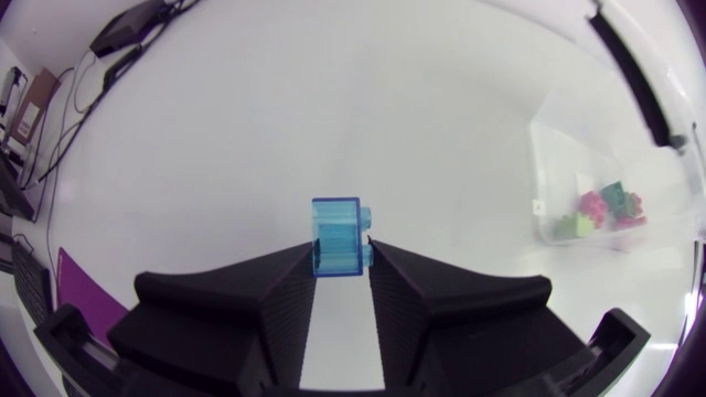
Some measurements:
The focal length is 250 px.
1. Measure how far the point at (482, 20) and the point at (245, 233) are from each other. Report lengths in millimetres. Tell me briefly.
Straight line: 432 mm.
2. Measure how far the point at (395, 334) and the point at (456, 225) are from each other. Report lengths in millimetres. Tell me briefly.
Straight line: 146 mm.
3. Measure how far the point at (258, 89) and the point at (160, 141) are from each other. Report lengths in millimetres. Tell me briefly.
Straight line: 132 mm.
